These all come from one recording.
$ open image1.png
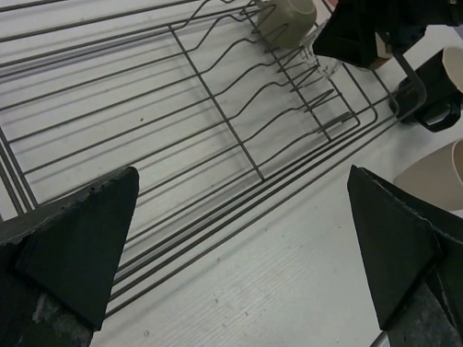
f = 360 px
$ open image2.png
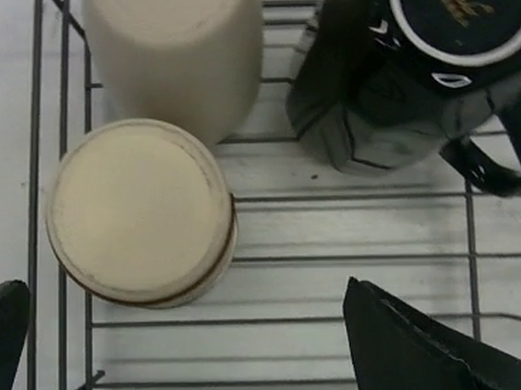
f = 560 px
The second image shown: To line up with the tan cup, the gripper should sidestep left.
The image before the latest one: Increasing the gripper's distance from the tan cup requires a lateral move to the left.
